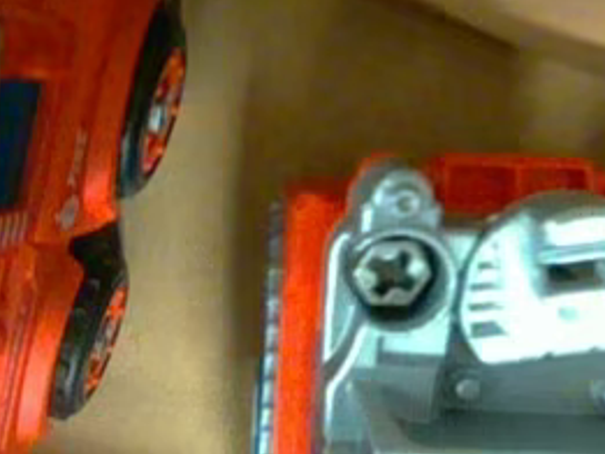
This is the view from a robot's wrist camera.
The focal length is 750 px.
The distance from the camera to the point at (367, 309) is 4.1 inches.
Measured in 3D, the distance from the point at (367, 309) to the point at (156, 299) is 2.6 inches.
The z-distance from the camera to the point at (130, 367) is 6.3 inches.
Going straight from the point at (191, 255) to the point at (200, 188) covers 0.6 inches.
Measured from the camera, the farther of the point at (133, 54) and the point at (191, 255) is the point at (191, 255).
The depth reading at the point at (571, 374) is 4.1 inches.
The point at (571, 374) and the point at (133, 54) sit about 3.1 inches from each other.
